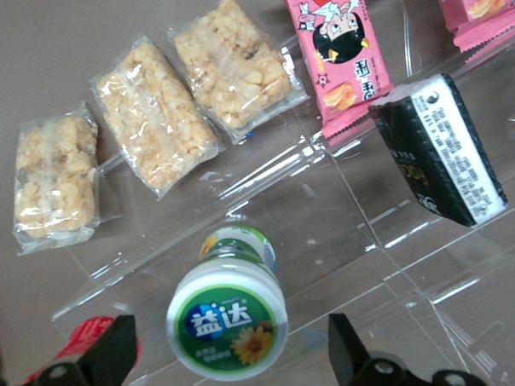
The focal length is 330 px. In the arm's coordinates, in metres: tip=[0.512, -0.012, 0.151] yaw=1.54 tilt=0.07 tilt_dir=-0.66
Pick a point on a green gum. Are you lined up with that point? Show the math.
Green gum: at (228, 317)
Going straight down, the gripper lands at: (235, 317)
Gap right in the picture ≈ -0.002 m
Gap up in the picture ≈ 0.006 m
Picture right, in the arm's axes = (cos(yaw), sin(yaw)) = (cos(1.54), sin(1.54)) = (0.031, 1.000)
Picture up, in the arm's axes = (-sin(yaw), cos(yaw)) = (-1.000, 0.031)
Move = gap right · picture right + gap up · picture up = -0.002 · (0.031, 1.000) + 0.006 · (-1.000, 0.031) = (-0.006, -0.002) m
Goal = tip + move = (0.512, -0.012) + (-0.006, -0.002) = (0.506, -0.014) m
Distance to move = √((-0.006)² + (-0.002)²) = 0.006 m
Lined up (within 0.02 m)? 0.006 < 0.02, so yes
